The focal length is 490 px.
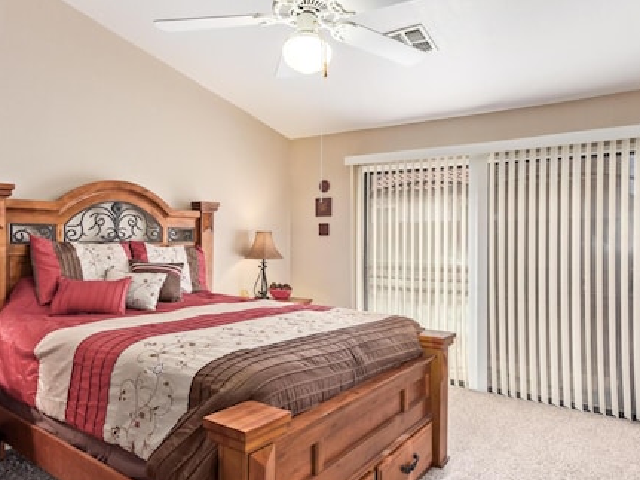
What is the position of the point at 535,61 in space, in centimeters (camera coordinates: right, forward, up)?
(145, 317, 120)

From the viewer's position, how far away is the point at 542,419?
3463 mm

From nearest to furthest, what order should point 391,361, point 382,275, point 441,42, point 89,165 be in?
point 391,361 < point 441,42 < point 89,165 < point 382,275

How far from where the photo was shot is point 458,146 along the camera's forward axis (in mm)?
4130

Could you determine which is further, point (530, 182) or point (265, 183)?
point (265, 183)

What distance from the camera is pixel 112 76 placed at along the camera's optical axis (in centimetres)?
376

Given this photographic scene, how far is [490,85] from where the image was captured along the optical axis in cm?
358

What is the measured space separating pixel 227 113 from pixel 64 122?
4.98ft

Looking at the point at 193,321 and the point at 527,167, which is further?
the point at 527,167

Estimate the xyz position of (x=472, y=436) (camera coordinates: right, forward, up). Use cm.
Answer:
(101, 321, -128)

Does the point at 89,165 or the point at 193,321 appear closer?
the point at 193,321

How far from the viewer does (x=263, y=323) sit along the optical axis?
8.56 ft

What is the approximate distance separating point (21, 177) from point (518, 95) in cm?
356

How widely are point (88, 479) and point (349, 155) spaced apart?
352cm

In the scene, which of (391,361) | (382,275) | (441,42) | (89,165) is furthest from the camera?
(382,275)

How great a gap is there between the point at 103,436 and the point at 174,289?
4.80 feet

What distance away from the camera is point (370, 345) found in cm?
230

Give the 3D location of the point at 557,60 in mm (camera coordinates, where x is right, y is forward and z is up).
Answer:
(1579, 3108, 1193)

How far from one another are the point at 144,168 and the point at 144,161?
59mm

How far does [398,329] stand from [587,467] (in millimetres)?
1385

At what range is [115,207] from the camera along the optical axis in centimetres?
379

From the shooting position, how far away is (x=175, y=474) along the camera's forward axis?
1626mm

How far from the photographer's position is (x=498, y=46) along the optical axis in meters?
3.06
